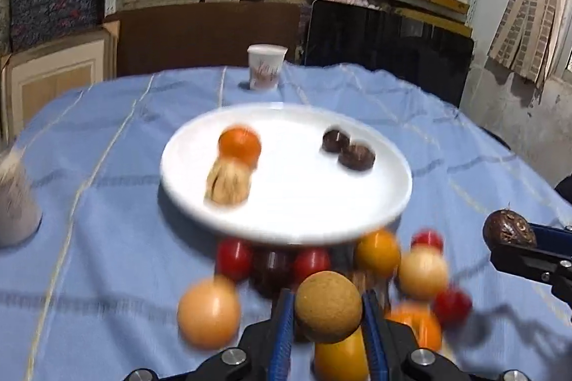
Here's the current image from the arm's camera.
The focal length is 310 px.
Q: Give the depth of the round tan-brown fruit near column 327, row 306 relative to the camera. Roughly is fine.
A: Around 11 centimeters.
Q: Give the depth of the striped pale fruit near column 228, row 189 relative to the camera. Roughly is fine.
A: Around 25 centimeters.
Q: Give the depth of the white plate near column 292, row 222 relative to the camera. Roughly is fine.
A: Around 27 centimeters.
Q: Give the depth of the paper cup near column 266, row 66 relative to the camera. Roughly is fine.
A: Around 50 centimeters.
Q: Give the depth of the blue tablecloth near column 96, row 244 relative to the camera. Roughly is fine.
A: Around 21 centimeters.
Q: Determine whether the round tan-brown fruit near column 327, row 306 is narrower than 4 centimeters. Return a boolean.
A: True
